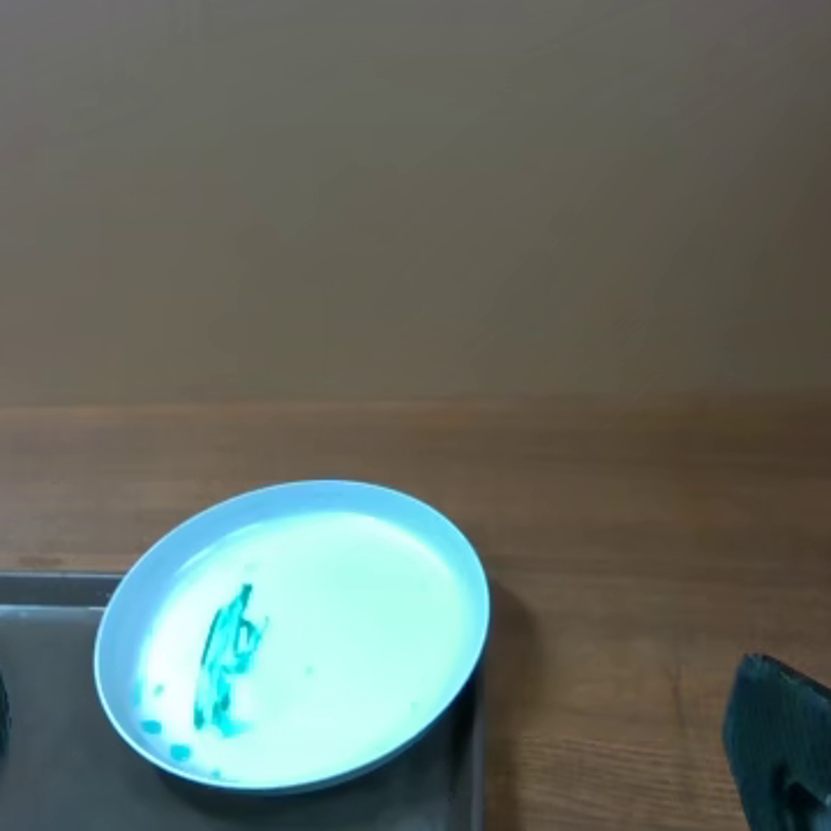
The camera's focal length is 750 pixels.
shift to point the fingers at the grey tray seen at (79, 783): left by 0.119m; down by 0.195m
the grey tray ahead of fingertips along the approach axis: 0.142m
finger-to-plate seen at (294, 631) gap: 0.275m
